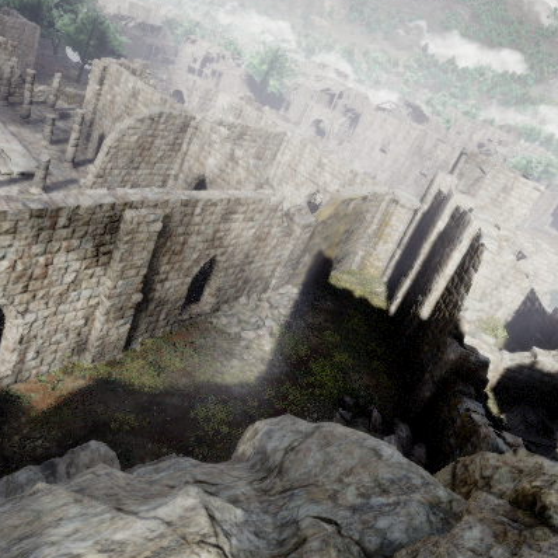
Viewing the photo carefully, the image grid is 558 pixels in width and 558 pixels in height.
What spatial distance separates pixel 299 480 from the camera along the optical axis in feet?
18.6

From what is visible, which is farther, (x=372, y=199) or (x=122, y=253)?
(x=372, y=199)

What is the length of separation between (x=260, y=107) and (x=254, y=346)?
1210 inches

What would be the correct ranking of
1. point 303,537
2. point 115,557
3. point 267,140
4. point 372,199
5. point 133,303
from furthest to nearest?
1. point 267,140
2. point 372,199
3. point 133,303
4. point 303,537
5. point 115,557

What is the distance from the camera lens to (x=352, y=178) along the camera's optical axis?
102ft

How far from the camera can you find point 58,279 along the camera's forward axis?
14177 millimetres

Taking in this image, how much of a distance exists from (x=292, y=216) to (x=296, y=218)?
270 mm

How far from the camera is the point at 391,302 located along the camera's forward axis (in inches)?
1099

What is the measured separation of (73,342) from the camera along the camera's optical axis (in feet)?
53.8

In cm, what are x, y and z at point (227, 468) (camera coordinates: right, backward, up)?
(-62, -624, -237)

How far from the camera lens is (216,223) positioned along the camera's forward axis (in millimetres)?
18040

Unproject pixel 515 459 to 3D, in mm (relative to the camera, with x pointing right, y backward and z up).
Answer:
(4273, -8323, -3171)

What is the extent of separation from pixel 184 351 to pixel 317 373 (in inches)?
232

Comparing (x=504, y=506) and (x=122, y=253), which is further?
(x=122, y=253)

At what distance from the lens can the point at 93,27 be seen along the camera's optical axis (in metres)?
49.7

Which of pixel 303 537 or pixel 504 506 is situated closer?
pixel 504 506

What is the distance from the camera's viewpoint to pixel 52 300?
1456 cm

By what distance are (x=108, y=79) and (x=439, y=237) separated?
2481cm

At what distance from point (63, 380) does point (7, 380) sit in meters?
1.63

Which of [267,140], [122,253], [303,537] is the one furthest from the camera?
[267,140]

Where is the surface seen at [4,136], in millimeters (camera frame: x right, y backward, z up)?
(-17825, -29654, 9484)

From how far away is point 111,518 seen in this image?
4.54m

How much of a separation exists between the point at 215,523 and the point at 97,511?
1108 mm
